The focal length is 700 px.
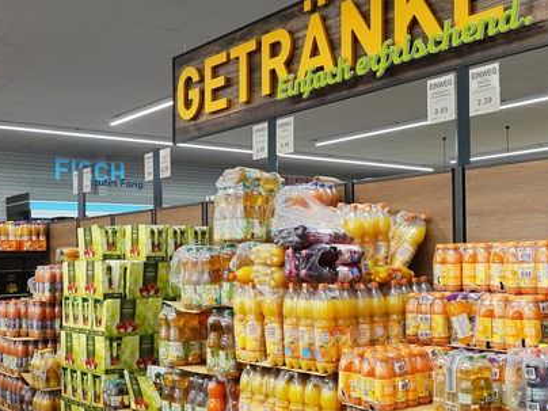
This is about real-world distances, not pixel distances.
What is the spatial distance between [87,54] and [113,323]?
4898 millimetres

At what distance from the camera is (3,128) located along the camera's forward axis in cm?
1284

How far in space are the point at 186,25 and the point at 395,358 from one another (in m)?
5.75

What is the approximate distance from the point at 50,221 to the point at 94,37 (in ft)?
7.37

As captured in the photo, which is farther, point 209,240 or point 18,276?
point 18,276

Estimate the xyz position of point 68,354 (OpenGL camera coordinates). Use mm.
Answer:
(-1609, -1168, -5342)

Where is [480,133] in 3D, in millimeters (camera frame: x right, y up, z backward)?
(4337, 1514, -14999)

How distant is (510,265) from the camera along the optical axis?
3.11 metres

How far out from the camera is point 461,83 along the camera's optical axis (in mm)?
3468

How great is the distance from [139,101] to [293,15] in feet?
24.3

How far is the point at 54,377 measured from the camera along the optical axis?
224 inches

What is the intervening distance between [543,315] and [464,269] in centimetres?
44

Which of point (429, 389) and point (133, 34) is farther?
point (133, 34)

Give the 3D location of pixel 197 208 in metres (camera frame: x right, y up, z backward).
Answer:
(-0.62, -0.02, -5.53)

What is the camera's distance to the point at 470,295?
323cm

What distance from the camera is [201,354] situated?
4.37 m

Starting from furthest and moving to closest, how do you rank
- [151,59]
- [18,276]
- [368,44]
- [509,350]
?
[151,59] > [18,276] > [368,44] > [509,350]

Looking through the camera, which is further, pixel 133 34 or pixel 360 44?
pixel 133 34

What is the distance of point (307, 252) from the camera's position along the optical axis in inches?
133

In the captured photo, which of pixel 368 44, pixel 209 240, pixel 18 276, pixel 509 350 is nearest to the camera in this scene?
pixel 509 350

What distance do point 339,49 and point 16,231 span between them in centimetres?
520

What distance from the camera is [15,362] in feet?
20.6

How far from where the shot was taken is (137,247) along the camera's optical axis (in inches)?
205
